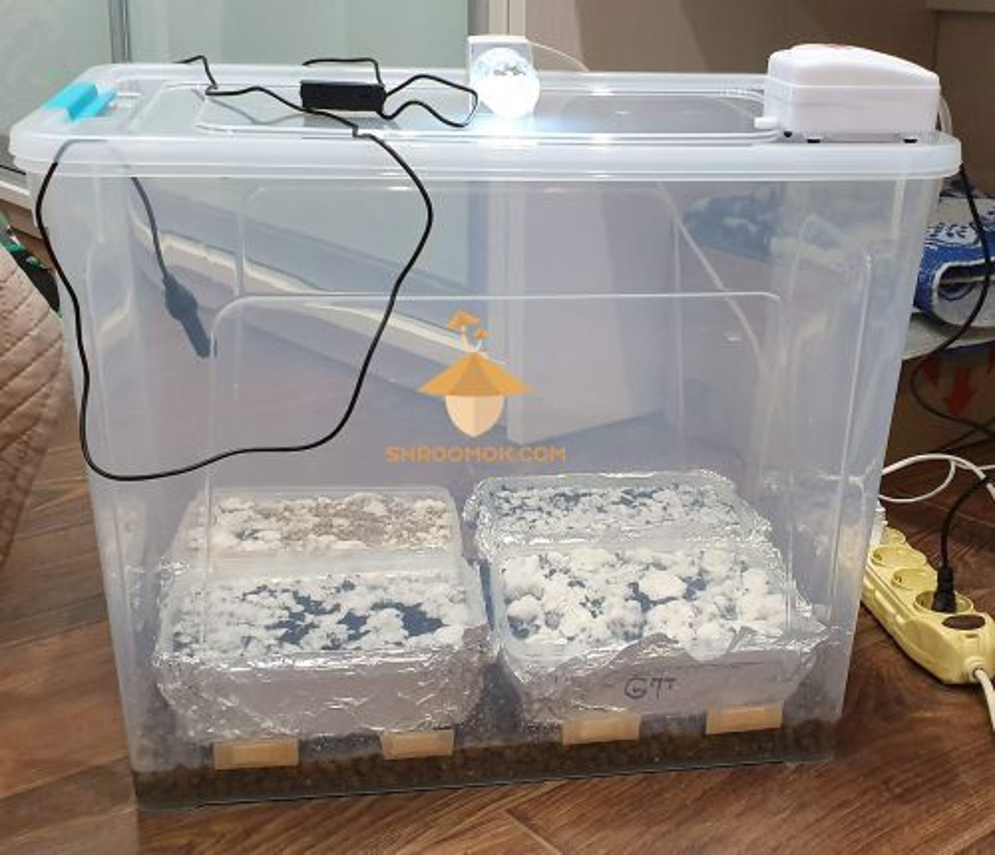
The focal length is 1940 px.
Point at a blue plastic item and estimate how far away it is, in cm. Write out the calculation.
Pixel: (82, 100)
Opposite edges: (46, 102), (116, 94)
Size in pixels = sqrt((116 - 46)**2 + (102 - 94)**2) = 70 px
True size ~ 4.4 cm
Distance from the camera = focal length * true size / size in pixels = 1940 * 4.4 / 70 = 121.9 cm
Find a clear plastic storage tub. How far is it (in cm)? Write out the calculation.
Pixel: (474, 392)
Opposite edges: (92, 416), (888, 416)
Size in pixels = 888 - 92 = 796 px
True size ~ 52.1 cm
Distance from the camera = focal length * true size / size in pixels = 1940 * 52.1 / 796 = 127.0 cm
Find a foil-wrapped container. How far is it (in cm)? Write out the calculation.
Pixel: (321, 649)
Opposite edges: (154, 657), (488, 637)
Size in pixels = sqrt((488 - 154)**2 + (657 - 637)**2) = 335 px
True size ~ 21.5 cm
Distance from the camera = focal length * true size / size in pixels = 1940 * 21.5 / 335 = 124.5 cm
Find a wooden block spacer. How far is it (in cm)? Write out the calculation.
Pixel: (255, 754)
Opposite edges: (213, 756), (299, 752)
Size in pixels = sqrt((299 - 213)**2 + (756 - 752)**2) = 86 px
True size ~ 5.5 cm
Distance from the camera = focal length * true size / size in pixels = 1940 * 5.5 / 86 = 124.1 cm
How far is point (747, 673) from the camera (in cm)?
126.9
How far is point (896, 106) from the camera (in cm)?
119.7
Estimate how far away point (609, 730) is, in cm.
126.9
